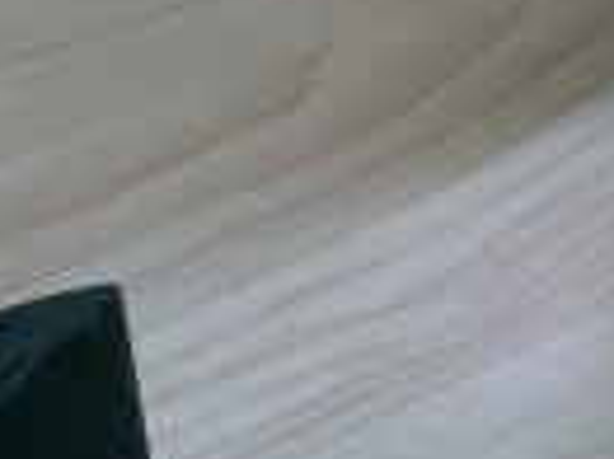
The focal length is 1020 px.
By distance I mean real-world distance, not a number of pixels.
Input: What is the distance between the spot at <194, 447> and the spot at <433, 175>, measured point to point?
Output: As the crow flies, the spot at <194, 447> to the spot at <433, 175> is 0.069 metres.
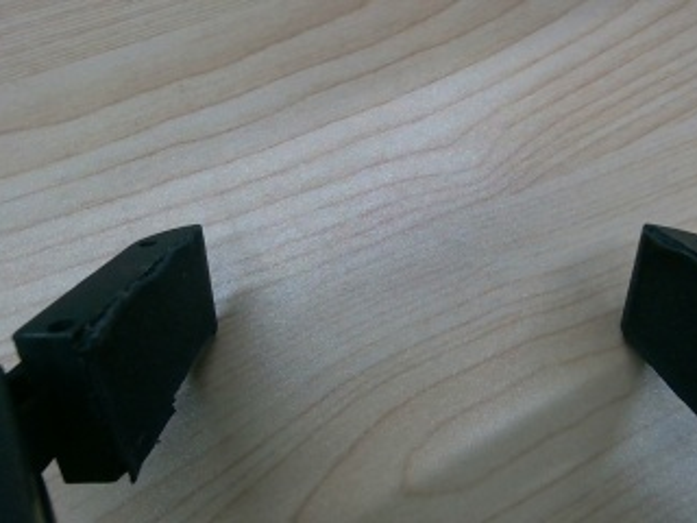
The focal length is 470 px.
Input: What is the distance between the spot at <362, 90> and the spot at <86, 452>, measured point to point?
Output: As the crow flies, the spot at <362, 90> to the spot at <86, 452> is 0.102 metres.
